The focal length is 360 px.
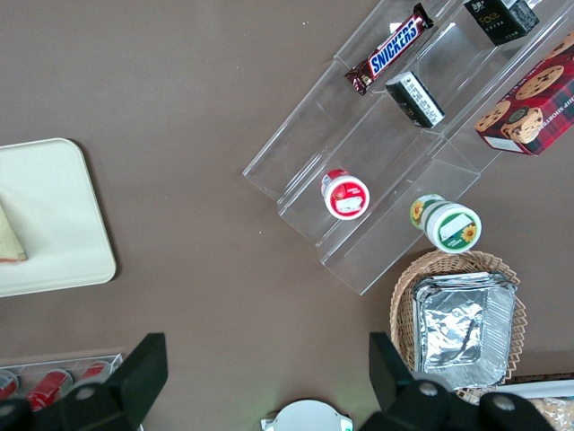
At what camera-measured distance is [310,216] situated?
0.609 m

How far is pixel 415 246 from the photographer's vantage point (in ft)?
2.170

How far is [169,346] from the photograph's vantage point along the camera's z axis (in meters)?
0.688

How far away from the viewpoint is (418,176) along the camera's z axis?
56.2cm

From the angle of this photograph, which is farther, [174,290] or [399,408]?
[174,290]

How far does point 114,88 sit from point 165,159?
0.421 ft

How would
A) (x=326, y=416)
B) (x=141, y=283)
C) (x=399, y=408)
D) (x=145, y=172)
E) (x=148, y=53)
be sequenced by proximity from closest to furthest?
(x=399, y=408)
(x=148, y=53)
(x=145, y=172)
(x=141, y=283)
(x=326, y=416)

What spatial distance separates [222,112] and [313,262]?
30.3 centimetres

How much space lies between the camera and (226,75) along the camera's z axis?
554 millimetres

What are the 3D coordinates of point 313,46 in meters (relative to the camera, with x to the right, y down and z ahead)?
(0.032, -0.255, 0.546)

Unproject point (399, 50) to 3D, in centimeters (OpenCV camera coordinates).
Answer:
(14.3, -21.6, 47.7)

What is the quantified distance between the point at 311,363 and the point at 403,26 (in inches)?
23.76

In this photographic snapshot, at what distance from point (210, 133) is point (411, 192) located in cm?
33.7

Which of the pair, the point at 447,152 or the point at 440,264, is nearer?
the point at 447,152

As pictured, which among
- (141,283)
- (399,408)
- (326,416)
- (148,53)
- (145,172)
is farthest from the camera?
(326,416)

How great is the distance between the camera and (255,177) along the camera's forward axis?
1.962ft

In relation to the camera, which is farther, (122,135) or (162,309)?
(162,309)

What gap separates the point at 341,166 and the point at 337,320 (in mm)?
297

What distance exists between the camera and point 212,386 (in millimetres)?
718

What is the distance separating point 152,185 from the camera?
60.1 cm

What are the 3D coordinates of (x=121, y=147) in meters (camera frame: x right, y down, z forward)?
(-0.278, -0.106, 0.582)

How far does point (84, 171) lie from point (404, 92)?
19.92 inches

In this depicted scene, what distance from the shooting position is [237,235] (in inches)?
24.76
